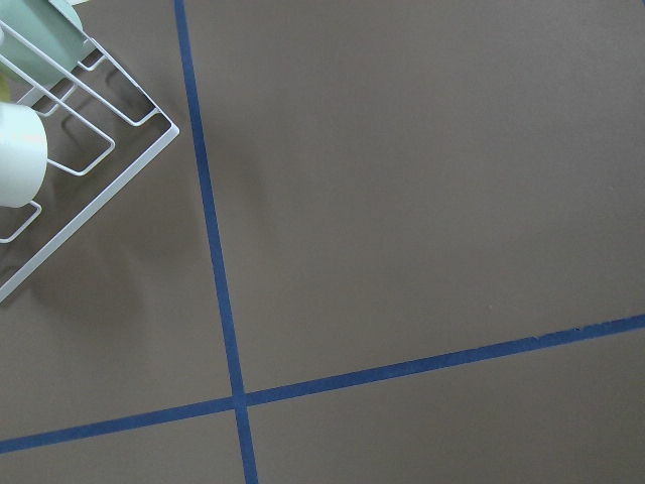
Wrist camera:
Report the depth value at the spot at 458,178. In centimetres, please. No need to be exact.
38
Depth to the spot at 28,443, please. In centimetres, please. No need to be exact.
39
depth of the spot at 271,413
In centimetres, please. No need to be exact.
37
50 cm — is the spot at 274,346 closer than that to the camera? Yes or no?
Yes.
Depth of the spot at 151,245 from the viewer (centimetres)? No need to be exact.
40
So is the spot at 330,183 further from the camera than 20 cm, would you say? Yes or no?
Yes.
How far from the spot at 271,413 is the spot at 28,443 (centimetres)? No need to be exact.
21
